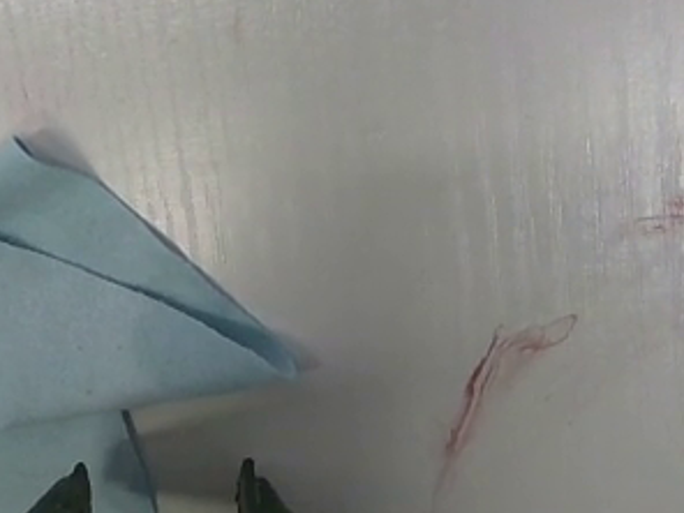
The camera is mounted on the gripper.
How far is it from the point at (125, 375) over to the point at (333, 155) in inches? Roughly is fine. 2 inches.
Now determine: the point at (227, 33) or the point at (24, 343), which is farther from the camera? The point at (24, 343).
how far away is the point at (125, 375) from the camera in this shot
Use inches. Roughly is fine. 6 inches.
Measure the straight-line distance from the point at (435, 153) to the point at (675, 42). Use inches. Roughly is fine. 1 inch.
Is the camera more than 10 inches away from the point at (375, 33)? No.
